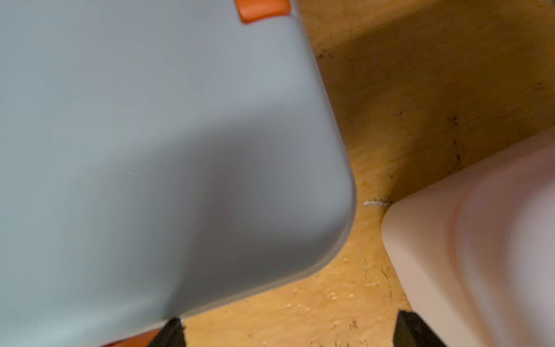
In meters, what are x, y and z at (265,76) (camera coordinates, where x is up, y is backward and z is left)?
(0.028, -0.097, 0.003)

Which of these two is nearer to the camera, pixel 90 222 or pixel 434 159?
pixel 90 222

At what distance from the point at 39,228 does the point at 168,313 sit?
0.149ft

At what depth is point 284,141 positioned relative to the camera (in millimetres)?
92

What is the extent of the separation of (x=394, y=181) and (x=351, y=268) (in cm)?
6.8

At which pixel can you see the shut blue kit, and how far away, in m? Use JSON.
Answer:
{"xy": [48, 116], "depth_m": 0.102}

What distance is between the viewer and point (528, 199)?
8.9 centimetres

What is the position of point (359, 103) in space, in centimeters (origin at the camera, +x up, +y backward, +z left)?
(5.2, -24.8, -6.6)

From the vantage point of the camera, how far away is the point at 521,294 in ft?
0.295

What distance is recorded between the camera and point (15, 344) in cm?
9.4

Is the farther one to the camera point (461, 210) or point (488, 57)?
point (488, 57)

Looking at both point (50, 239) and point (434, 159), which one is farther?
point (434, 159)

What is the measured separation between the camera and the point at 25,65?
105mm

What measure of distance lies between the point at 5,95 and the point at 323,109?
0.104 meters

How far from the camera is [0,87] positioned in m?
0.105

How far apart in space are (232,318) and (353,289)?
0.292 feet

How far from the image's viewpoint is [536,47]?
0.805 ft

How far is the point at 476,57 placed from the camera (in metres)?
0.247
